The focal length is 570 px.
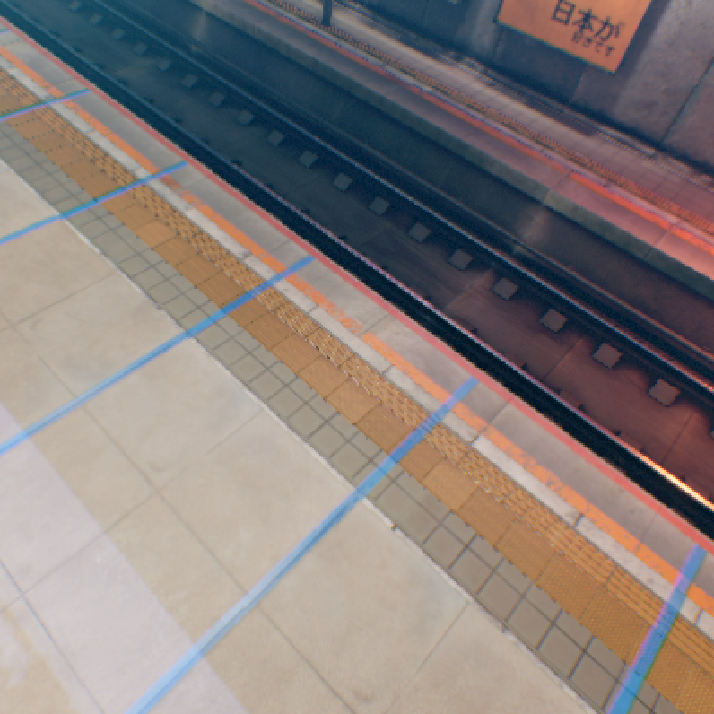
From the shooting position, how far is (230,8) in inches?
533

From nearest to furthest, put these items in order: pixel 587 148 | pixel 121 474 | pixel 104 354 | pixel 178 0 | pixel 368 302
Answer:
pixel 121 474
pixel 104 354
pixel 368 302
pixel 587 148
pixel 178 0

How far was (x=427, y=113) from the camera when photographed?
1173 cm

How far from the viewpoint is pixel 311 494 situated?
6.28 metres

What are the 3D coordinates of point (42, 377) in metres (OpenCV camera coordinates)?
(-3.76, 0.24, 6.58)

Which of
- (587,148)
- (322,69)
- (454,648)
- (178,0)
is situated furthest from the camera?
(178,0)

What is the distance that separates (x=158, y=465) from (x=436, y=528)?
122 inches

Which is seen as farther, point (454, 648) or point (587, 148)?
point (587, 148)

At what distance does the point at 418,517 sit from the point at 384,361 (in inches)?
83.0

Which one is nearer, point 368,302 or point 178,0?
point 368,302

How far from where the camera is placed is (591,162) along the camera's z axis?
11.4 meters

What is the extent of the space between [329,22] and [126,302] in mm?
9737

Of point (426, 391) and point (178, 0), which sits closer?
point (426, 391)

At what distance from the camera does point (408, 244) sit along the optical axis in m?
11.0

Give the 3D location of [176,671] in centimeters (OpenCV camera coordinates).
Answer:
(-161, 277, 507)

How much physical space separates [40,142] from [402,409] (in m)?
7.65

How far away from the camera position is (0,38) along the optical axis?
1119cm

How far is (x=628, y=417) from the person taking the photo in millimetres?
9296

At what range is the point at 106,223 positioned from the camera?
8.35 m

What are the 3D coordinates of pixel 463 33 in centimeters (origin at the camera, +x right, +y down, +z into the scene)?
(238, -736, 1293)

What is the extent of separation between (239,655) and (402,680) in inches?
58.8

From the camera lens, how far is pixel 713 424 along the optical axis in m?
9.48

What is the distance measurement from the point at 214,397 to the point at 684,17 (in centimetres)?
1042
